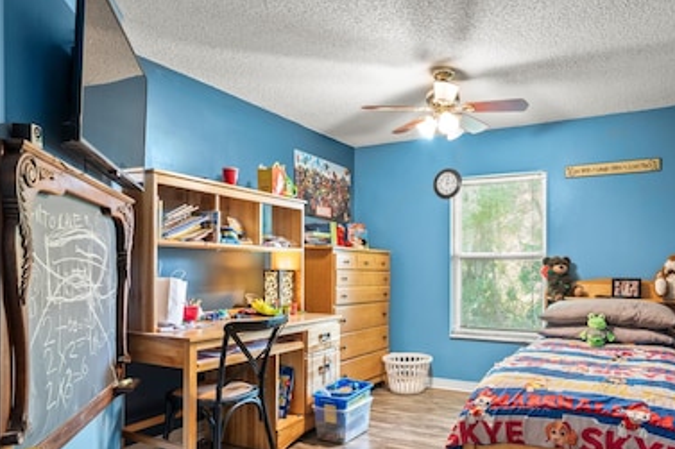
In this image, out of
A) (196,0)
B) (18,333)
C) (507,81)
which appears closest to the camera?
(18,333)

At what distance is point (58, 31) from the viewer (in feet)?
6.59

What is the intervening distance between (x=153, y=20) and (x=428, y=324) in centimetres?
338

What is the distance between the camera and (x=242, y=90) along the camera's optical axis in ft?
12.7

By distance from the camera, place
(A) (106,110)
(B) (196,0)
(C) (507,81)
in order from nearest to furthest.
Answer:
(A) (106,110), (B) (196,0), (C) (507,81)

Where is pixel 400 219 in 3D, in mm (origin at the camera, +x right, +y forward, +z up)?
(690, 5005, 40)

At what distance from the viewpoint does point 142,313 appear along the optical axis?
9.12 ft

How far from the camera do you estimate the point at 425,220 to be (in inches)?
191

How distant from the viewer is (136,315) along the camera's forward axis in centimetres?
280

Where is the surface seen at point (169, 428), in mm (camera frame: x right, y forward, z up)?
(-958, 2789, -1196)

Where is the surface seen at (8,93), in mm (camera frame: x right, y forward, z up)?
(-964, 1629, 374)

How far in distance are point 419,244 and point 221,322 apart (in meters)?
2.44

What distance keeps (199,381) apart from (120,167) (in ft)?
4.70

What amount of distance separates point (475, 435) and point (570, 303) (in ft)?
6.53

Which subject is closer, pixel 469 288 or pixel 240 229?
pixel 240 229

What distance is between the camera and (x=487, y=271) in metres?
4.48

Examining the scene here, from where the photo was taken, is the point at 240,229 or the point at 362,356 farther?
the point at 362,356

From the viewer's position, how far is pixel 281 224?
12.9 ft

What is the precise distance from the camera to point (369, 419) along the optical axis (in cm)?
356

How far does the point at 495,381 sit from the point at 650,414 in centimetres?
72

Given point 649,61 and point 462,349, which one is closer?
point 649,61

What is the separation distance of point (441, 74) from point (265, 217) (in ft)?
5.71

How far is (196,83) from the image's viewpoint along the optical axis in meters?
3.72
